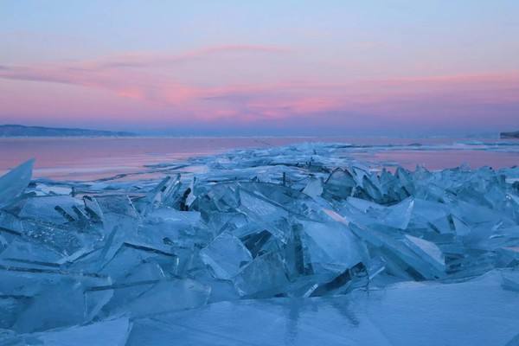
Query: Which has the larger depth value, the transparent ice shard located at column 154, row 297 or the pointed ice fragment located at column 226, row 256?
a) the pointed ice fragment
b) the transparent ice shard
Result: a
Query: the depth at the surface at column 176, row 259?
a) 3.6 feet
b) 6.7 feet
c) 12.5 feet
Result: c
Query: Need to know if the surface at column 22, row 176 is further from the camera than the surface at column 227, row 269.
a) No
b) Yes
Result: b
